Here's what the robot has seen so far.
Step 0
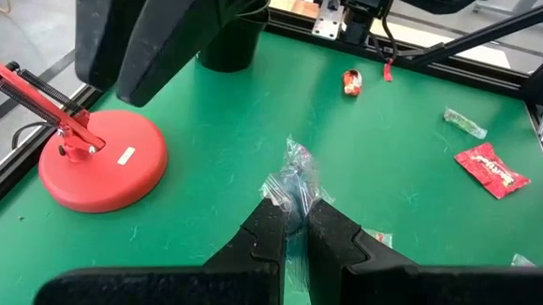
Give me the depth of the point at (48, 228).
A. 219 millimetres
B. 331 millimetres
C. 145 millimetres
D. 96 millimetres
B.
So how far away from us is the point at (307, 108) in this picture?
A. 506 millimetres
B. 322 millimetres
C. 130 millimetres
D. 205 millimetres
A.
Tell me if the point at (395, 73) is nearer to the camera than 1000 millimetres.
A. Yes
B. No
A.
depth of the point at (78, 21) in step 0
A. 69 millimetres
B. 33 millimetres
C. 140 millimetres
A.
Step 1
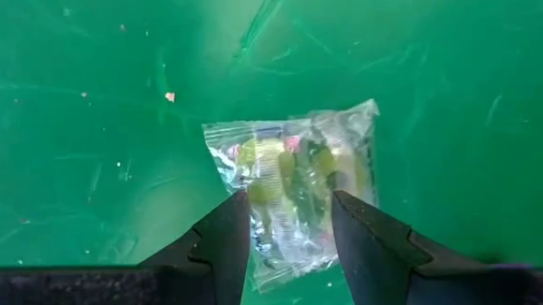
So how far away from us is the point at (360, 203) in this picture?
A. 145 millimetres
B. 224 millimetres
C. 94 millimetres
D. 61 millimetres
C.
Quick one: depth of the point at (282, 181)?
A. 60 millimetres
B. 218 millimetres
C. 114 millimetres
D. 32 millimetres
C.
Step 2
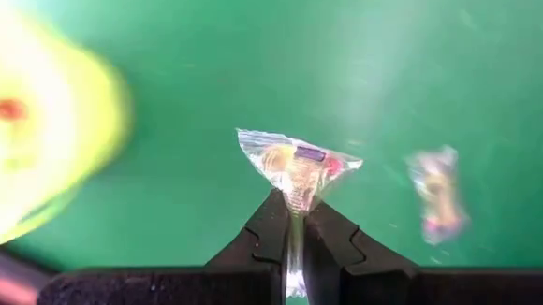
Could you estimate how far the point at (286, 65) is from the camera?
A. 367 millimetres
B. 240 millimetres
B.
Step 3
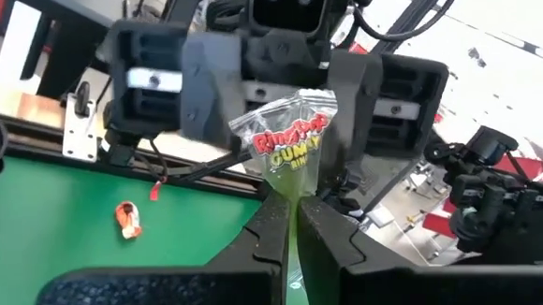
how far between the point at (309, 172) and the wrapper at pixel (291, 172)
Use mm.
6 millimetres
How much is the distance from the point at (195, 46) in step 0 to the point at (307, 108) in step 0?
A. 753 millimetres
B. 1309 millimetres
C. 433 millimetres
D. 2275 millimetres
C.
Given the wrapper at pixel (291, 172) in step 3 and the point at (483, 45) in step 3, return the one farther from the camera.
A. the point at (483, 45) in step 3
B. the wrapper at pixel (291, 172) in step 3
A.
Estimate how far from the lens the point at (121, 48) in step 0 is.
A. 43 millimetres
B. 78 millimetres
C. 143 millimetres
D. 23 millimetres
B.
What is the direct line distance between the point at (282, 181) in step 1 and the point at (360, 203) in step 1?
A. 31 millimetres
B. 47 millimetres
A.
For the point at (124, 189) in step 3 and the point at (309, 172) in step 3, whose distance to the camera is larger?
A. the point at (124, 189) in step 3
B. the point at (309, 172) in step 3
A.
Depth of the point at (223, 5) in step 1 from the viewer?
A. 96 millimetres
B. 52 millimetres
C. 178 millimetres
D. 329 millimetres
A.
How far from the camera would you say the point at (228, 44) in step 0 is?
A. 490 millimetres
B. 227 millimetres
A.
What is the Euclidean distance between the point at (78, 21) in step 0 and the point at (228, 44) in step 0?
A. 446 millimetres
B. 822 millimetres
A.
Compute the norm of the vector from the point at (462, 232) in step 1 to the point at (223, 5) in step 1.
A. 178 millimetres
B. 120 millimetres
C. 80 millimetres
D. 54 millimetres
A.
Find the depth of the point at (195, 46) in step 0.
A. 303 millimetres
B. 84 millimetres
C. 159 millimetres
B.
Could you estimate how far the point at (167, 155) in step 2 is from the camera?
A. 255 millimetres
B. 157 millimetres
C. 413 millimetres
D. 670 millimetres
A.
